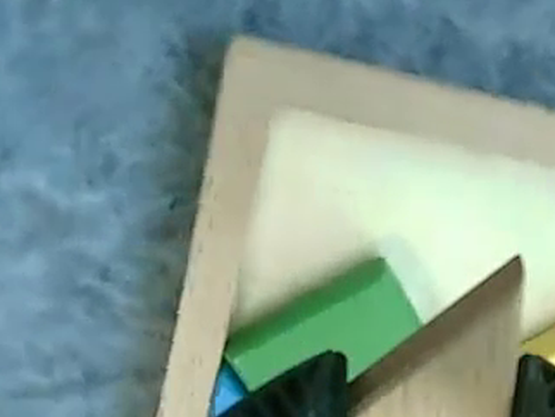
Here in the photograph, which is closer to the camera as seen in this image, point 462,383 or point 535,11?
point 462,383

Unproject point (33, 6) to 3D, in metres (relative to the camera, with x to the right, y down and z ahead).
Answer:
(-0.039, -0.033, 0.136)

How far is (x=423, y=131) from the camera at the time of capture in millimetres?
133

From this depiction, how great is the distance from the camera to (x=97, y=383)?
15.9cm

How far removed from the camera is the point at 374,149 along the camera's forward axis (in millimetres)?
139

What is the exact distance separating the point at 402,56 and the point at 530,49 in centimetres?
2.4

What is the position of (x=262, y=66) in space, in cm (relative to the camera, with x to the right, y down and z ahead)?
(-0.2, -2.3, 13.0)

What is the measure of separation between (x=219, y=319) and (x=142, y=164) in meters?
0.031

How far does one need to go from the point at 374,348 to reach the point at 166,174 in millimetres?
50

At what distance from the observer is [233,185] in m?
0.138

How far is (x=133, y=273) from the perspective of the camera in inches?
5.99

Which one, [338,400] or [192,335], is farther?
[192,335]

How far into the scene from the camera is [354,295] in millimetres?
142

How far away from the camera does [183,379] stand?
0.149 meters

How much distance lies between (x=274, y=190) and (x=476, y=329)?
0.053 m

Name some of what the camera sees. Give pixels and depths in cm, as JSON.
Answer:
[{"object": "tray", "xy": [216, 250], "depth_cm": 14.1}, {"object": "plain wooden triangle", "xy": [454, 393], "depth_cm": 10.6}]

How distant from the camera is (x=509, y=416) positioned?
10.6 centimetres
